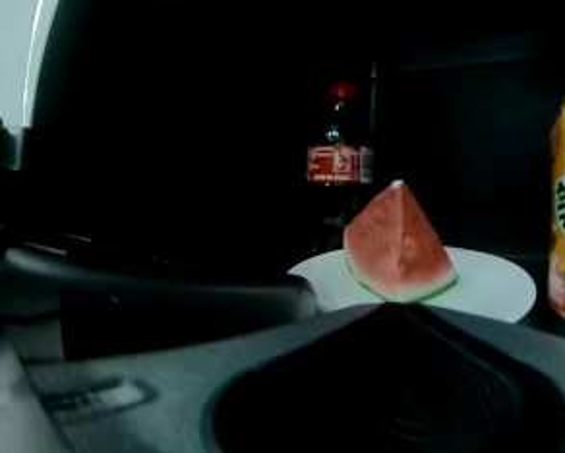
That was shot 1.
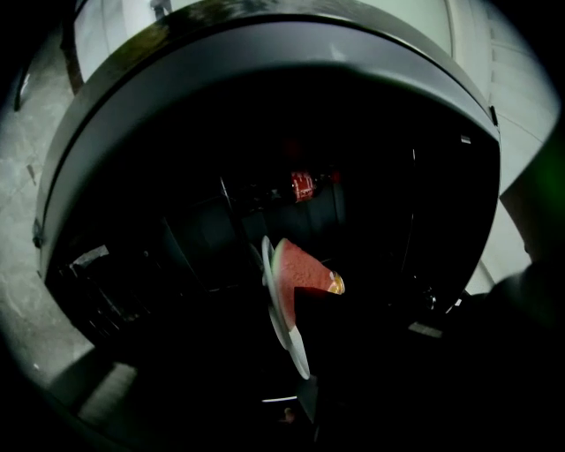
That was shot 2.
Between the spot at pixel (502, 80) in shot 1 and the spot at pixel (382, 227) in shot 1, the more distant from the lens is the spot at pixel (502, 80) in shot 1.
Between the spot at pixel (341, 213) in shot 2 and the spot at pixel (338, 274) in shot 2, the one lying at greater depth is the spot at pixel (341, 213) in shot 2.
